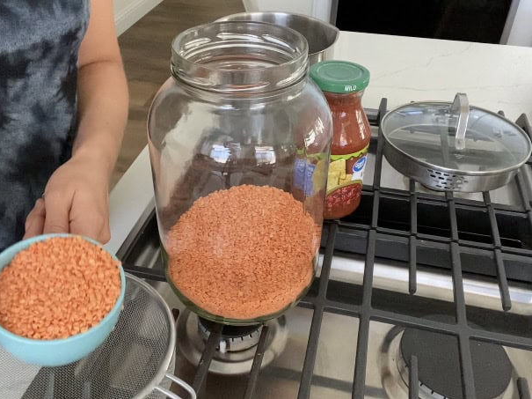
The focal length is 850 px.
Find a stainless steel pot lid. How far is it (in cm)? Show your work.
Position in the image: (455, 137)
Edges: (382, 123), (531, 150)
Size in the image = √((531 - 382)² + (150 - 123)²) = 151 px
Actual size ≈ 17.4 cm
Depth = focal length · actual size / size in the image = 850 · 17.4 / 151 = 97.9 cm
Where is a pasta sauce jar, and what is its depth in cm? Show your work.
Position in the image: (345, 134)
Edges: (343, 62), (346, 215)
Size in the image = √((346 - 343)² + (215 - 62)²) = 153 px
Actual size ≈ 15.8 cm
Depth = focal length · actual size / size in the image = 850 · 15.8 / 153 = 87.8 cm
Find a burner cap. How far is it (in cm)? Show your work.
Position in the image: (233, 336)
Edges: (200, 330), (259, 339)
Size in the image = √((259 - 200)² + (339 - 330)²) = 60 px
Actual size ≈ 5.7 cm
Depth = focal length · actual size / size in the image = 850 · 5.7 / 60 = 80.8 cm
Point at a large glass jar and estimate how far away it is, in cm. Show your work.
Position in the image: (240, 170)
Edges: (240, 22), (240, 323)
Size in the image = 323 - 22 = 301 px
Actual size ≈ 27.9 cm
Depth = focal length · actual size / size in the image = 850 · 27.9 / 301 = 78.8 cm
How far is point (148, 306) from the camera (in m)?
0.785
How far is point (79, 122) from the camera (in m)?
1.025
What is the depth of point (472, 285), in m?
0.867
